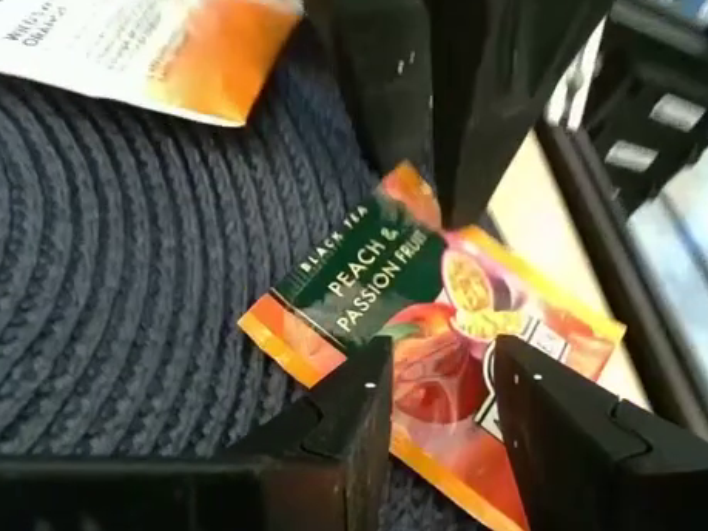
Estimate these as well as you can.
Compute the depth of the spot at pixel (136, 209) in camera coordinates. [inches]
around 4.8 in
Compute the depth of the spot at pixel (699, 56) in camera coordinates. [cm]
around 33.2 cm
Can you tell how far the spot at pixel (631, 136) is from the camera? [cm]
around 37.2 cm
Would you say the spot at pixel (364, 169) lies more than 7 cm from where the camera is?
yes
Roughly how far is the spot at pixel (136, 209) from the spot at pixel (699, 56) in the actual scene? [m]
around 0.386 m
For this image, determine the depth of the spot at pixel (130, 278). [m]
around 0.113 m
